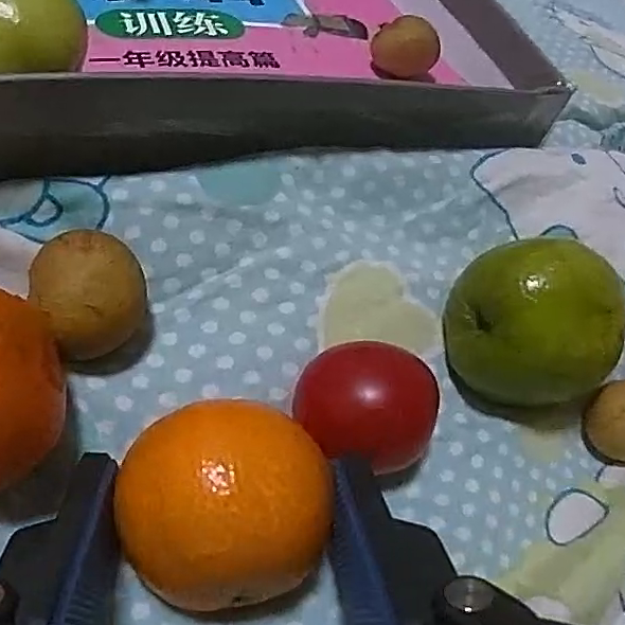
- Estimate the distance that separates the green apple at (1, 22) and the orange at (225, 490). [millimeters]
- My estimate is 112 mm.
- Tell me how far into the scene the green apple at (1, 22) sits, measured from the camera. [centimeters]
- Its depth is about 13.3 cm.
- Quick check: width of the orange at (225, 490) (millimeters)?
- I'd estimate 37 mm.
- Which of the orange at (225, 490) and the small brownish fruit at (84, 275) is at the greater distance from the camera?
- I'd go with the small brownish fruit.
